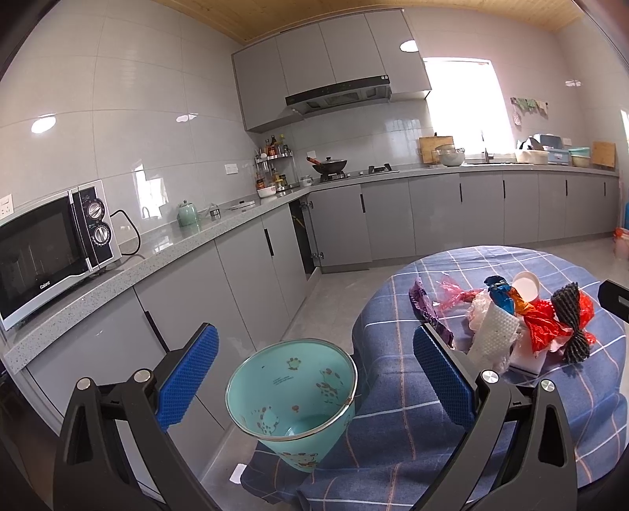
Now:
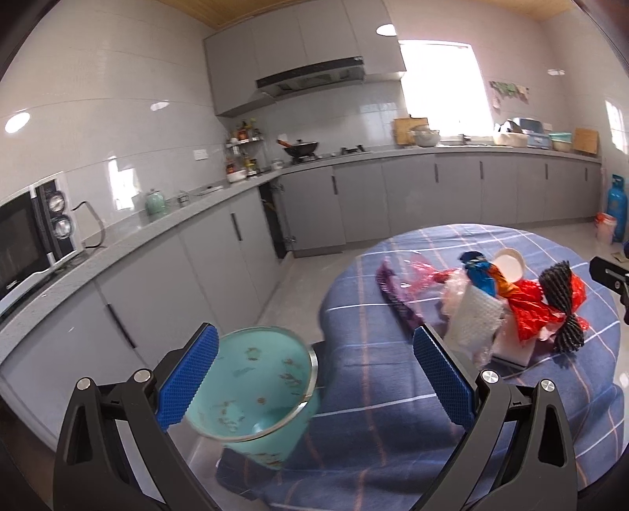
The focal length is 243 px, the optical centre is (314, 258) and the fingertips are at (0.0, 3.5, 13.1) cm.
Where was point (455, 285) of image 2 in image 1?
[480, 305]
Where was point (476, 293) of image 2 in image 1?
[498, 311]
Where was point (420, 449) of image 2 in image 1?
[446, 445]
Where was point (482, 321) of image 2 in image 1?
[502, 335]
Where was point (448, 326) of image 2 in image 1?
[473, 340]
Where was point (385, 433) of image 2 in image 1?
[416, 432]
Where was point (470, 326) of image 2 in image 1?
[492, 339]
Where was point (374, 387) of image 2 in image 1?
[409, 391]
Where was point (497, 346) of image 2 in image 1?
[514, 357]
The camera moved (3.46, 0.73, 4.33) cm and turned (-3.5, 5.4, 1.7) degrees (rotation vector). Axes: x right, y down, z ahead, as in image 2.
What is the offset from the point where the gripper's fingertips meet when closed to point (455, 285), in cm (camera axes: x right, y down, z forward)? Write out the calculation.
In image 1: (480, 305)
Lens distortion: too large to triangulate
Depth ≈ 25.2 cm
Right of the camera ≈ 16.6 cm
Down from the camera ≈ 3.3 cm
From the fingertips = (right, down, depth) − fingertips = (16.6, 3.3, 25.2) − (0.0, 3.5, 13.1) = (16.6, -0.2, 12.1) cm
Between the fingers? no
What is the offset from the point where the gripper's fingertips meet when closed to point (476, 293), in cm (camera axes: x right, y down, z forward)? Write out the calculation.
In image 1: (498, 311)
Lens distortion: too large to triangulate
Depth ≈ 20.3 cm
Right of the camera ≈ 16.3 cm
Down from the camera ≈ 3.5 cm
From the fingertips = (right, down, depth) − fingertips = (16.3, 3.5, 20.3) − (0.0, 3.5, 13.1) = (16.3, 0.0, 7.2) cm
Between the fingers? no
